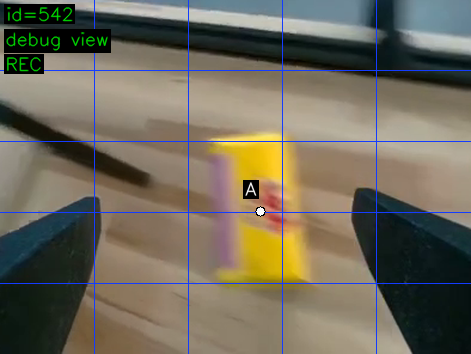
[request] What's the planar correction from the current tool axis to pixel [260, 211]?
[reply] 2.3 centimeters right, then 4.0 centimeters down
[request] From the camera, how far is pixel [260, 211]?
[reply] 18.3 centimeters
